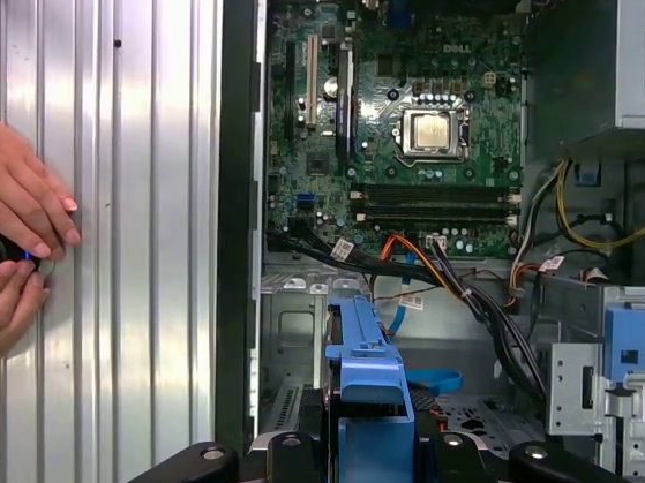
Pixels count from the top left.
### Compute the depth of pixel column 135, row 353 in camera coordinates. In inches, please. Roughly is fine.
~19 inches.

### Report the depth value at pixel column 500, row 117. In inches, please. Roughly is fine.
~17 inches.

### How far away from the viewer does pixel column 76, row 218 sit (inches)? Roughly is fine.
~19 inches.

